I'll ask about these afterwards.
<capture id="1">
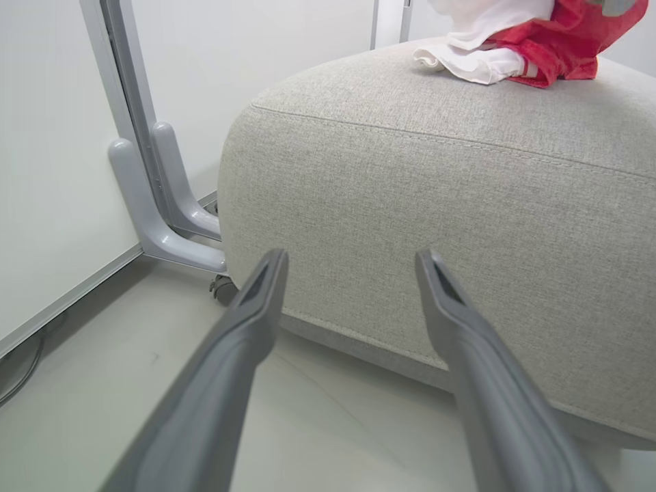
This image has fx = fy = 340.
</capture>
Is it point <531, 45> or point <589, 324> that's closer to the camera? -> Point <589, 324> is nearer.
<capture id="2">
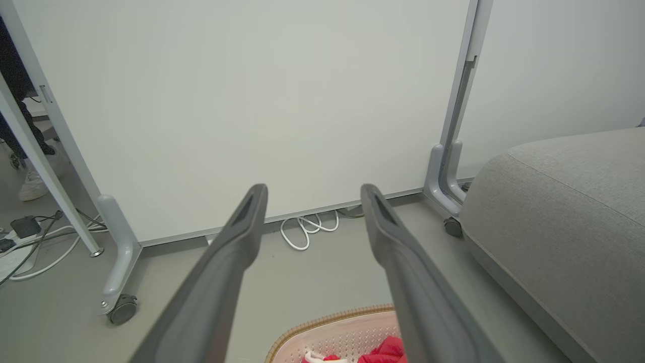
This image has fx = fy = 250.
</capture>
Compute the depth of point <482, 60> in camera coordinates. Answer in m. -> Depth: 0.699 m.
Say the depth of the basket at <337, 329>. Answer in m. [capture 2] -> Around 0.422 m.
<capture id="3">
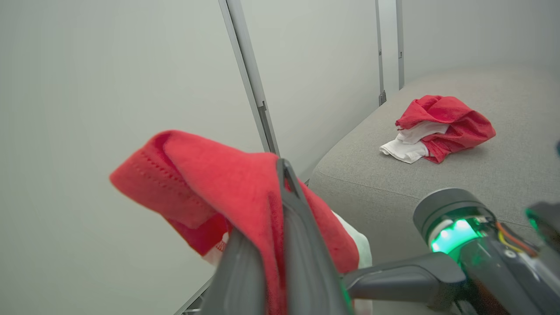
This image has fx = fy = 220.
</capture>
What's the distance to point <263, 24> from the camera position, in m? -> It's roughly 0.704 m from the lens.
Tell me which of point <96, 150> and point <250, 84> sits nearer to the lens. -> Point <96, 150> is the nearer one.
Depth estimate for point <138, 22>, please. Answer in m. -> Point <138, 22> sits about 0.456 m away.
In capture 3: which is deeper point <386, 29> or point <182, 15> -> Point <386, 29> is the farther one.
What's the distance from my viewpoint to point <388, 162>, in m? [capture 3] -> Its depth is about 0.484 m.
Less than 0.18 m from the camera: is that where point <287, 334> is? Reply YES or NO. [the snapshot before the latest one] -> NO
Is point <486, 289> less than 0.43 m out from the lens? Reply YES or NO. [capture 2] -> NO
